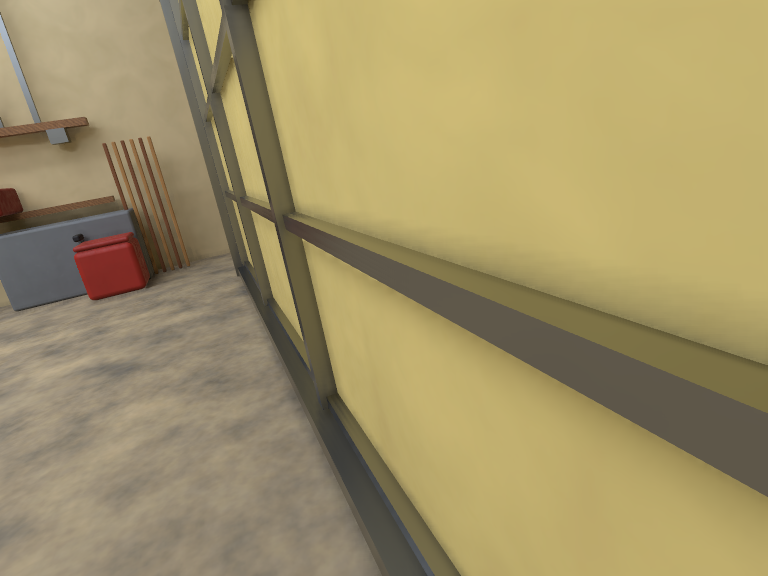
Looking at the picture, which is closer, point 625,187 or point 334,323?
point 625,187

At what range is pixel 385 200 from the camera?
0.670 metres

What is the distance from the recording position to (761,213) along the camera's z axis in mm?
223

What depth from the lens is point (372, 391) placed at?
106.3 centimetres

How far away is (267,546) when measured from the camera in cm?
114.1

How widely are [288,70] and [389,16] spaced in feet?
1.771

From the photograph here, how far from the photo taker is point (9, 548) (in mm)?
1295

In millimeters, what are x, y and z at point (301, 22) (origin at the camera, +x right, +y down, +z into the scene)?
(-144, -464, 809)

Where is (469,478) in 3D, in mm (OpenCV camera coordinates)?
(122, 271, 659)

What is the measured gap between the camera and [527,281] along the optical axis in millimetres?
409

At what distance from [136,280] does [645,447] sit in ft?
15.051

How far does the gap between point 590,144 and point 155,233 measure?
5.434 m

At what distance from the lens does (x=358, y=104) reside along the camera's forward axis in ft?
2.185

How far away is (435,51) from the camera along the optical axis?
1.462 feet

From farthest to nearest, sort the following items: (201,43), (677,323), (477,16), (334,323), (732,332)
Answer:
1. (201,43)
2. (334,323)
3. (477,16)
4. (677,323)
5. (732,332)

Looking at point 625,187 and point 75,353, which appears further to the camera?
point 75,353

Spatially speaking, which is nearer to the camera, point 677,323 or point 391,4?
point 677,323

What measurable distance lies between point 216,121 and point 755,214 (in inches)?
101.56

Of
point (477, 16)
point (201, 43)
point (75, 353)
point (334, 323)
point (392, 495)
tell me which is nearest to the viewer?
point (477, 16)

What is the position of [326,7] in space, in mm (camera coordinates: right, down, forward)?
(-84, -411, 680)

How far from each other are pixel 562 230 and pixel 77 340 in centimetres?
352.4

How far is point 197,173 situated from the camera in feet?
16.622

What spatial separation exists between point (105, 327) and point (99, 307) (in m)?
0.756
